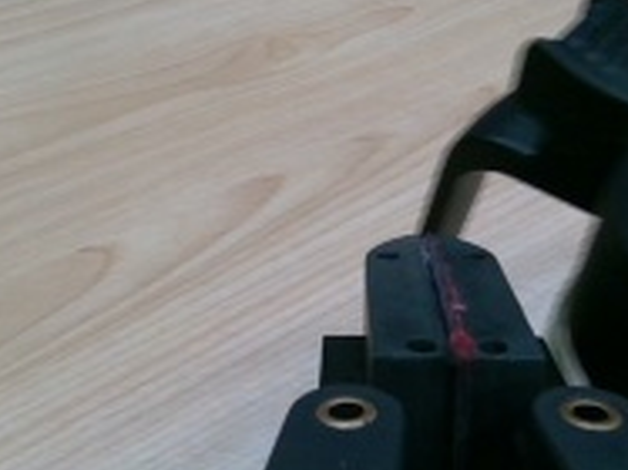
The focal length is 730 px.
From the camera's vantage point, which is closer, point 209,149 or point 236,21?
point 209,149

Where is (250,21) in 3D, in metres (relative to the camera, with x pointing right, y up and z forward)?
(-0.022, 0.076, 0.264)

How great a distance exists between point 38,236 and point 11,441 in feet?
0.191

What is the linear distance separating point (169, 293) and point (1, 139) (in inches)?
3.16

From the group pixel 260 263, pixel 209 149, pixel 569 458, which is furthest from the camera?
pixel 209 149

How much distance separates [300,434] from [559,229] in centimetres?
14.2

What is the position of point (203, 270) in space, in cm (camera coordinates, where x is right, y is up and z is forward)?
(-2.7, -0.9, 17.9)

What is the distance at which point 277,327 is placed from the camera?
0.167m

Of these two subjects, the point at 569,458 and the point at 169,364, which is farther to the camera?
the point at 169,364

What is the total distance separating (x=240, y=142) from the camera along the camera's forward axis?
8.46 inches

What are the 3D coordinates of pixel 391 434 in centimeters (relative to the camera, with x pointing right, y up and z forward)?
(0.7, -1.9, 6.8)

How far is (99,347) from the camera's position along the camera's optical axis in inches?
6.40

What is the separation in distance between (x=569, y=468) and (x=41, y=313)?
0.446 ft

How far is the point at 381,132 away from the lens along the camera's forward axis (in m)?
0.220

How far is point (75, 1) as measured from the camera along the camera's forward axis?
272 millimetres

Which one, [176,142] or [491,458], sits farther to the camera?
[176,142]

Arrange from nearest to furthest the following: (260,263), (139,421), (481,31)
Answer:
(139,421), (260,263), (481,31)

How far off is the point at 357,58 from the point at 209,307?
116 mm

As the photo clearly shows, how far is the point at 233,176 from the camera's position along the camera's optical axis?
0.204 m

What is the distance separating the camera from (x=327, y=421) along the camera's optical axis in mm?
71

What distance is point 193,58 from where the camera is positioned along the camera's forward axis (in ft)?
0.808

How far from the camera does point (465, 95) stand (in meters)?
0.235

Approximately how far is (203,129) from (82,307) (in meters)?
0.071
